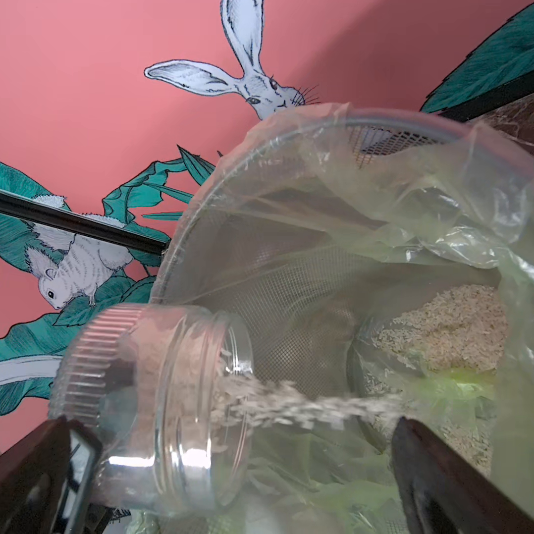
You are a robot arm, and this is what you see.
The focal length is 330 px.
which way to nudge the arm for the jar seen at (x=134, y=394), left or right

Left.

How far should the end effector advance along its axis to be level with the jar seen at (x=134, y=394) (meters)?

Approx. 0.024 m.

